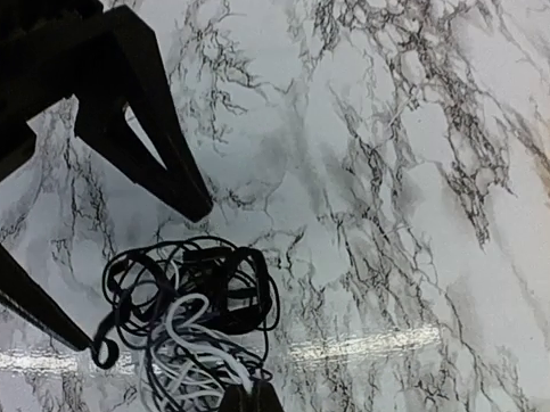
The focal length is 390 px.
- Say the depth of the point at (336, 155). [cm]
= 29
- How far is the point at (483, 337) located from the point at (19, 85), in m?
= 0.29
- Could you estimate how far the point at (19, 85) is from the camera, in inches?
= 4
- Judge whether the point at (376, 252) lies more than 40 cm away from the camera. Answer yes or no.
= No
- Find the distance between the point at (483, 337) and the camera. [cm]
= 24
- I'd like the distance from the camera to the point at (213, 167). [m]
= 0.28
